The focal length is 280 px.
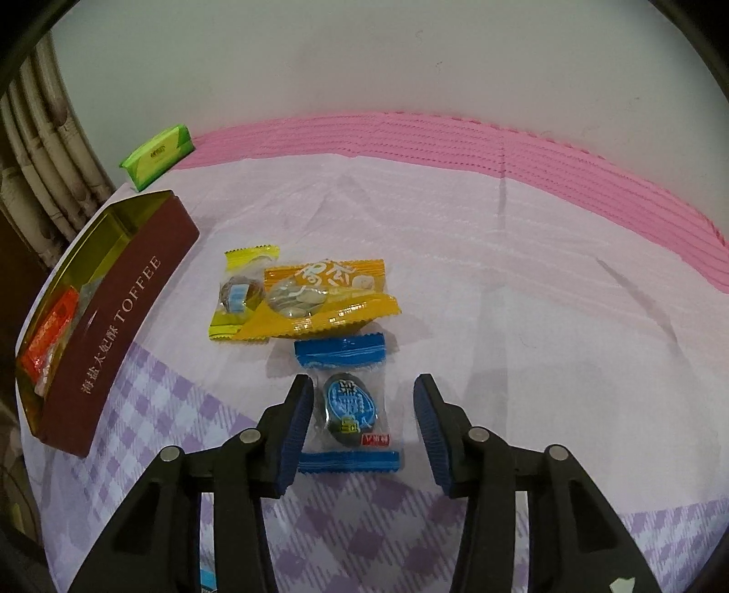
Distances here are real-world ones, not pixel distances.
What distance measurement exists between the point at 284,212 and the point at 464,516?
0.232 m

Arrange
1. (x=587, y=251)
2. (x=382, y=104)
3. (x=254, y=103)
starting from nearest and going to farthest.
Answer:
(x=587, y=251), (x=382, y=104), (x=254, y=103)

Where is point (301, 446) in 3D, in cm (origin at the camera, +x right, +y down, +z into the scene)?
(-2.3, 5.0, 9.3)

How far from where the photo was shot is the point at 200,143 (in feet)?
1.307

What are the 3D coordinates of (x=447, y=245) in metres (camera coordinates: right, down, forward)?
(0.054, -0.041, 0.171)

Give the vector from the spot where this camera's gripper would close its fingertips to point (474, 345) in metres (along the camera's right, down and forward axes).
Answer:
(0.055, -0.018, 0.003)

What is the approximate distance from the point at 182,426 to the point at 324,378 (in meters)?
0.088

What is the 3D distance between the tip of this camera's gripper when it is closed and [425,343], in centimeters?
3.6

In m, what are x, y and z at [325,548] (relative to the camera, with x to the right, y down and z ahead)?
(-0.016, 0.103, 0.087)

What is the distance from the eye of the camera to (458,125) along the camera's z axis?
11.00 inches

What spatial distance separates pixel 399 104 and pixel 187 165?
1.101ft

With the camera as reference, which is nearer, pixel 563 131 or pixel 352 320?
pixel 352 320

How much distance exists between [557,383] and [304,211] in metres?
0.207

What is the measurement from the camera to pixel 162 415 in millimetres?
126

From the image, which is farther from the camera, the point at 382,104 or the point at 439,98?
the point at 382,104

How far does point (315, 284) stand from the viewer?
0.396 feet

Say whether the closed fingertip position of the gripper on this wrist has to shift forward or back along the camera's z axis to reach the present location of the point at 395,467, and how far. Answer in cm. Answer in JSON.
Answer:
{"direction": "back", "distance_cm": 2.7}

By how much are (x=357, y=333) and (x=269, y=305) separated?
4.7 centimetres

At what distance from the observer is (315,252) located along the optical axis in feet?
0.592

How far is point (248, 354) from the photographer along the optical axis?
144 mm

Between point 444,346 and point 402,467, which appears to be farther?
point 444,346

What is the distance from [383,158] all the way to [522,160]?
14.8cm

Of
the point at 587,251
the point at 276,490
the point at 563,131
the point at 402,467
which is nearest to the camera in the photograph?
the point at 276,490

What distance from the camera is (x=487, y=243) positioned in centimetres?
16.9

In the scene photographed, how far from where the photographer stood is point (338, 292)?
0.117 m

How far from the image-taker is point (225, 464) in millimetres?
62

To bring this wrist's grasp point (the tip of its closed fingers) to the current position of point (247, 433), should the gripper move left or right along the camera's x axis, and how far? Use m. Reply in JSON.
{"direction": "left", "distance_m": 0.037}
